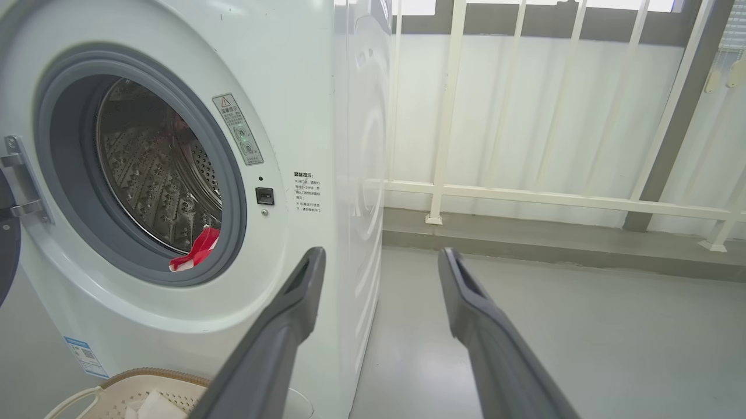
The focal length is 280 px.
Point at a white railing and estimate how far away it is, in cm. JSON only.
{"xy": [516, 195], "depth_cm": 123.5}
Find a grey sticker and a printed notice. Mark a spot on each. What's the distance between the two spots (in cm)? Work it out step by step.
Grey sticker: at (224, 100), depth ≈ 32.4 cm
Printed notice: at (306, 184), depth ≈ 32.9 cm
Difference across the image ≈ 13.5 cm
Depth difference = 32.9 - 32.4 = 0.5 cm
Straight-line distance = √(difference across the image² + depth difference²) = √(13.5² + 0.5²) = 13.5 cm
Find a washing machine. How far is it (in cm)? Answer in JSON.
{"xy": [193, 115], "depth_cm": 33.5}
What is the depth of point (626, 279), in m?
1.06
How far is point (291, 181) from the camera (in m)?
0.33
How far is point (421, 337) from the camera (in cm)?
79.5
